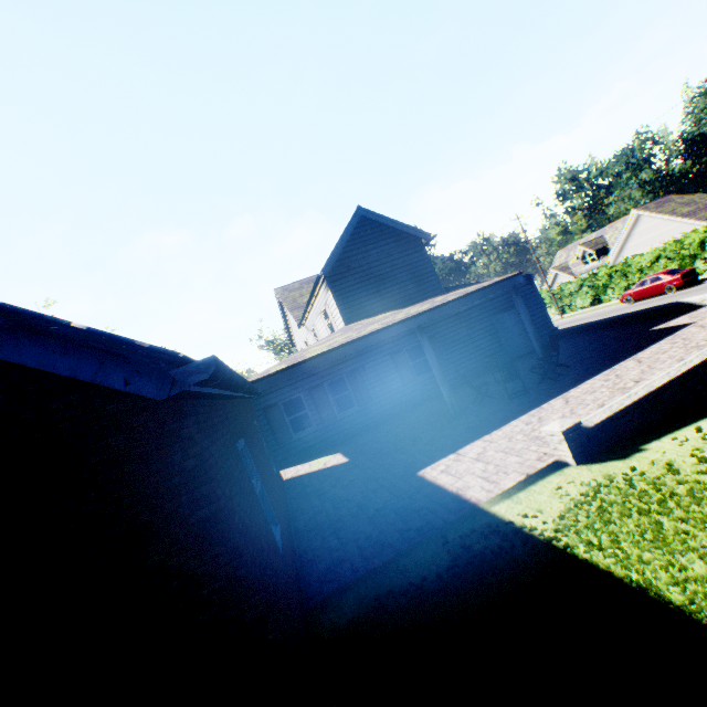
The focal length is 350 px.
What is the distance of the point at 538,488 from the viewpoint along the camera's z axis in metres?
5.54

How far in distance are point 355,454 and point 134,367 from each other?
10126 mm

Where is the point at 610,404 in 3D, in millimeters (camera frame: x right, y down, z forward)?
(4575, 915, 6297)

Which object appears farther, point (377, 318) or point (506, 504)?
point (377, 318)

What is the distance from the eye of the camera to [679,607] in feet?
9.51

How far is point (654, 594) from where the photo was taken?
3.10 meters

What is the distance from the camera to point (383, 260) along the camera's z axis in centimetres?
1652

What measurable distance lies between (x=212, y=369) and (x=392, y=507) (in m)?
5.57

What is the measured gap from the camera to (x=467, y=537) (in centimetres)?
496

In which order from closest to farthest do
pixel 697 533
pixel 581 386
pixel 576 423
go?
pixel 697 533, pixel 576 423, pixel 581 386

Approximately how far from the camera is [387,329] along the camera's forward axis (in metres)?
10.7

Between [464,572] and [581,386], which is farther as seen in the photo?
[581,386]

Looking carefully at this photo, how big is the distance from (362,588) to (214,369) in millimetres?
4176

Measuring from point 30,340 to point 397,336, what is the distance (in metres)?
14.6

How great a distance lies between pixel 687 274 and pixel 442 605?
1236 inches

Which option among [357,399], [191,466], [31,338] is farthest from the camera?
[357,399]

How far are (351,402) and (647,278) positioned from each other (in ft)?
84.4

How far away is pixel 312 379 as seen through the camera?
15086 mm

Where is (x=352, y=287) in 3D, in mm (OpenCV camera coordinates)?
(-25, -2975, 16000)

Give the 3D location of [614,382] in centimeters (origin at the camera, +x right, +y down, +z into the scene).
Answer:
(613, 69, 829)

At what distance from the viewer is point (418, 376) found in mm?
16500

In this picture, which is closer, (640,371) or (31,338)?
(31,338)

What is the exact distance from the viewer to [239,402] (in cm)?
783
